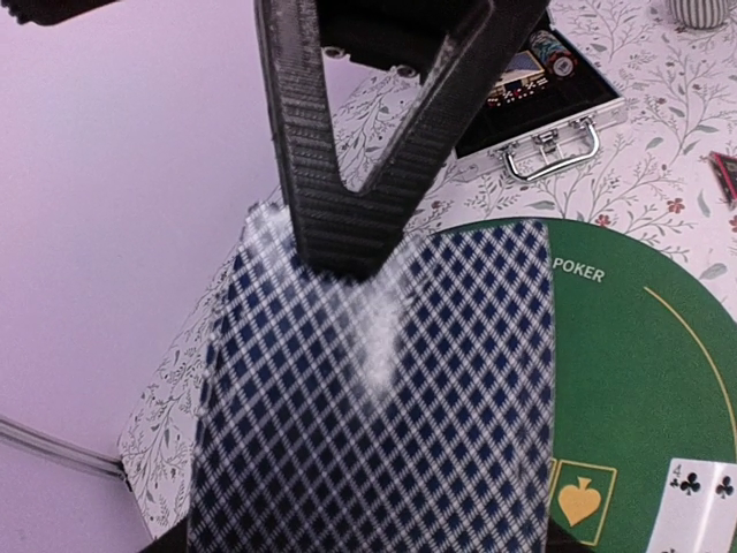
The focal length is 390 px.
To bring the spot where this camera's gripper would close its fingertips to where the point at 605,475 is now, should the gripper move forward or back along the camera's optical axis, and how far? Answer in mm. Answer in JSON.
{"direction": "forward", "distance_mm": 117}

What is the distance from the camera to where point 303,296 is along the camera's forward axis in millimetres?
70

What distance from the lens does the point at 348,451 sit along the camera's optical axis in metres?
0.059

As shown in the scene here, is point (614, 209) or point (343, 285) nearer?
point (343, 285)

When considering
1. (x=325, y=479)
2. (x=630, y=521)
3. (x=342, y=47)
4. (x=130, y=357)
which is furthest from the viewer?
(x=130, y=357)

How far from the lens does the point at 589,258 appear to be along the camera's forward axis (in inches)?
11.77

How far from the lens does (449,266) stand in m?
0.069

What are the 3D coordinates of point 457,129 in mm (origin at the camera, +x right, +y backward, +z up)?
(18, -72, 28)

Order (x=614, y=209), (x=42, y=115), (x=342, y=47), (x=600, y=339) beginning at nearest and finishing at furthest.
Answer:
(x=342, y=47) < (x=600, y=339) < (x=614, y=209) < (x=42, y=115)

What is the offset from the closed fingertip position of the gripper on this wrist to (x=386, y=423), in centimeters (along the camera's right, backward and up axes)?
(0.3, 3.3, 2.7)

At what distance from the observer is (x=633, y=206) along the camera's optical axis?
0.973 feet

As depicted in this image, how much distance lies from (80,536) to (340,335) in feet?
1.972

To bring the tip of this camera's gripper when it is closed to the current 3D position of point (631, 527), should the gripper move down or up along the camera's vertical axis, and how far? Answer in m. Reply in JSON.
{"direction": "down", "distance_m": 0.117}

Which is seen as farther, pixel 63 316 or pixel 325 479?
pixel 63 316

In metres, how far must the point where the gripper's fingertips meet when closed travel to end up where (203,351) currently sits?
0.505

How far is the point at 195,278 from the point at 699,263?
662 mm

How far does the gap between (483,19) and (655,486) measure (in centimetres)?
28.5

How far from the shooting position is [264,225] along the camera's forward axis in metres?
0.071

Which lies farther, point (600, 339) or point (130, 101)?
point (130, 101)

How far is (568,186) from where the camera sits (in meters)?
0.349

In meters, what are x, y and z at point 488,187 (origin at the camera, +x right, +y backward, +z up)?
(0.134, -0.405, 0.091)

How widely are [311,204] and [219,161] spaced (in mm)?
583

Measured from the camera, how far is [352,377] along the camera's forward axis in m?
0.065

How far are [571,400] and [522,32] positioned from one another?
26.4 cm

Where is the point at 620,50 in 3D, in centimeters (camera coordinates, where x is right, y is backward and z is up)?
(34.5, -39.6, 30.0)

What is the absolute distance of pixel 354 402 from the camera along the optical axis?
0.063 m

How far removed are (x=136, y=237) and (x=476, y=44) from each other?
58.3 centimetres
